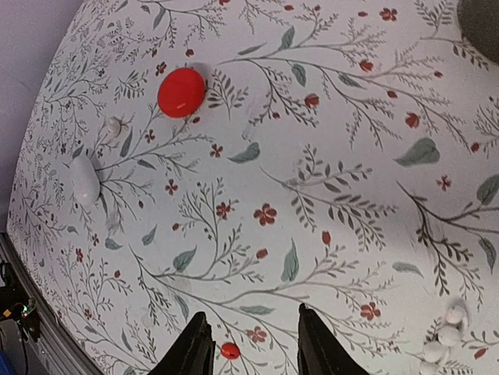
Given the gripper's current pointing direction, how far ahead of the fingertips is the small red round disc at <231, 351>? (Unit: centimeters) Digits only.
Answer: 5.2
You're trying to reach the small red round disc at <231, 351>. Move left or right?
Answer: left
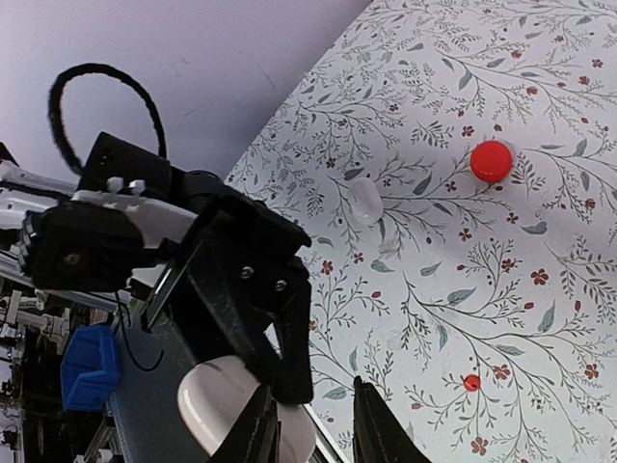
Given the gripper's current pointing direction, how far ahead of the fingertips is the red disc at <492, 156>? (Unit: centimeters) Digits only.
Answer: 25.3
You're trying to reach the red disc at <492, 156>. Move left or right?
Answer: right
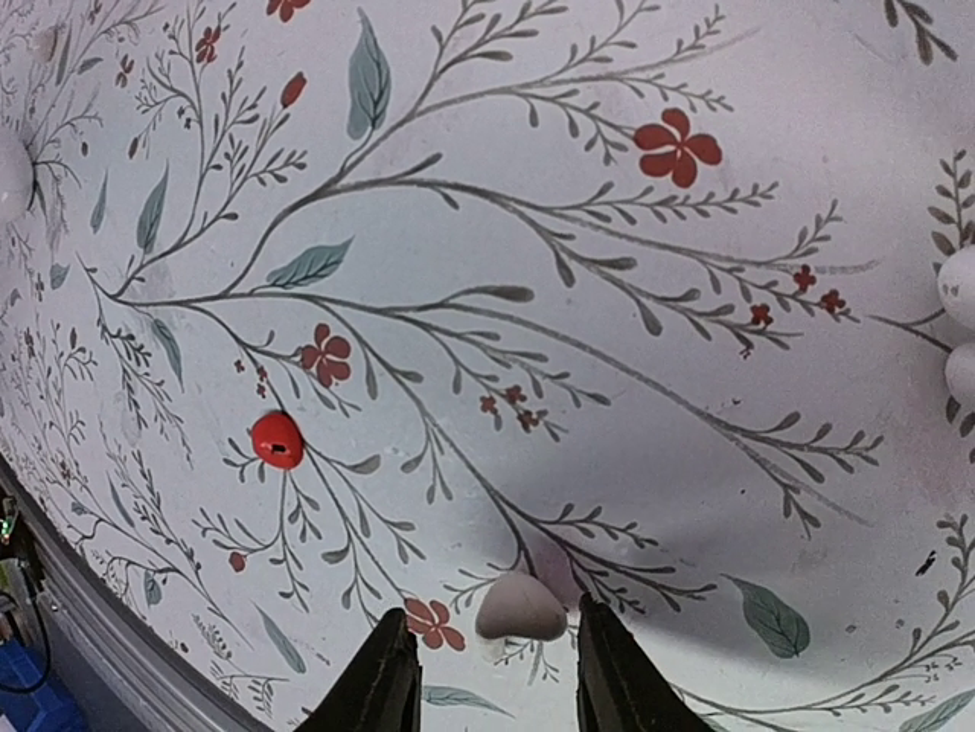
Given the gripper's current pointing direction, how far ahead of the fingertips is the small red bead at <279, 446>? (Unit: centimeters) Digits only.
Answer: 4.4
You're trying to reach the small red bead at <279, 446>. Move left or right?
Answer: left
